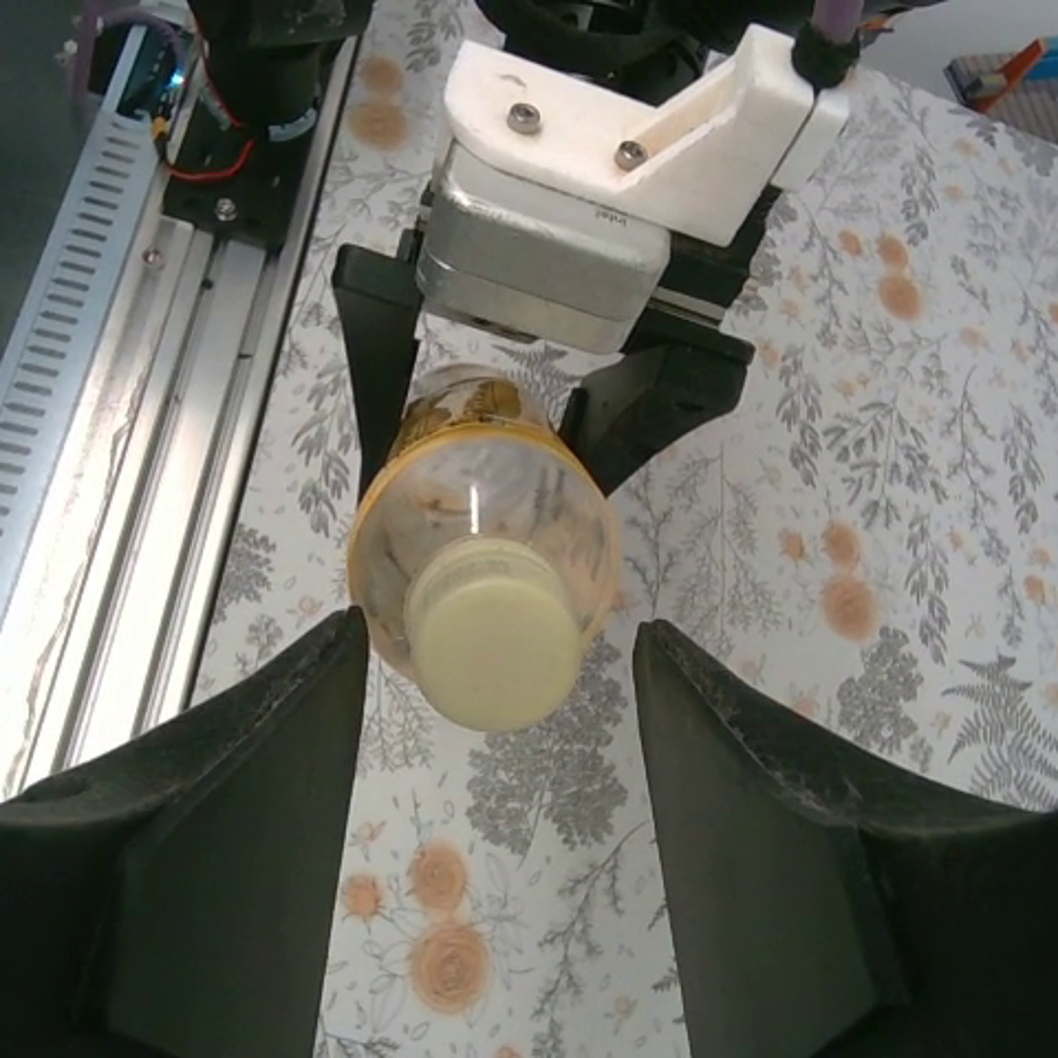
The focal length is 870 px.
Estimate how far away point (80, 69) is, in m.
0.50
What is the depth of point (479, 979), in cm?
42.3
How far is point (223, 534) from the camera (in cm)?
45.2
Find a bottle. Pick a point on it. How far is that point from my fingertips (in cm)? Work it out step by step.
Where the fingertips would meet: pixel (498, 637), depth ≈ 14.9 cm
Bottle: pixel (488, 541), depth ≈ 15.9 cm
Ahead = object depth − fingertip depth = 15.9 − 14.9 = 1.0 cm
Right of the fingertips ≈ -0.2 cm
Down from the fingertips ≈ -1.6 cm
Distance = √(ahead² + right² + down²) = √(1.0² + (-0.2)² + (-1.6)²) = 1.9 cm
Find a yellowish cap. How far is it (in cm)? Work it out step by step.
Location: (492, 629)
Opposite edges: (469, 538), (516, 729)
Apparent size = √((516 − 469)² + (729 − 538)²) = 197 px
True size ≈ 3.5 cm
Depth = focal length × true size / apparent size = 870 × 3.5 / 197 = 15.5 cm
